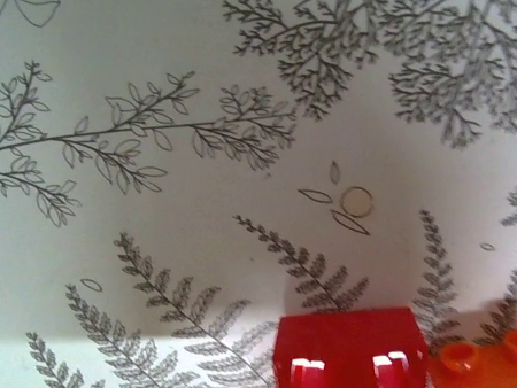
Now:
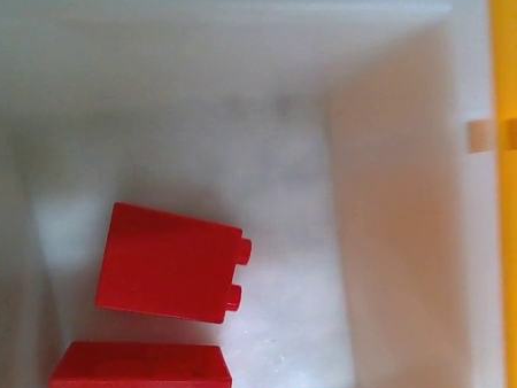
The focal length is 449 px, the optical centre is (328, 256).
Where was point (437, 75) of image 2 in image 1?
out of view
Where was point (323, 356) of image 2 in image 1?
out of view
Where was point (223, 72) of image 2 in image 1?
out of view
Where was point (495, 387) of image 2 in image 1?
out of view
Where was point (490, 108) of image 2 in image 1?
out of view
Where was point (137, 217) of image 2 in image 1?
out of view
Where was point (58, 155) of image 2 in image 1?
out of view
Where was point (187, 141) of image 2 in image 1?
out of view
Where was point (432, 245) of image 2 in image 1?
out of view
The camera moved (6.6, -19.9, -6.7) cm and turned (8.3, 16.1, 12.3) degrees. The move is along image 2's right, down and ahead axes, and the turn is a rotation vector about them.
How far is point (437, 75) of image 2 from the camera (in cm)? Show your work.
Same point in image 1: out of view, so can't triangulate
Estimated depth ≈ 9.3 cm
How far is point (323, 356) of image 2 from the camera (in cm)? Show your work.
Same point in image 1: out of view, so can't triangulate
Estimated depth ≈ 17.4 cm
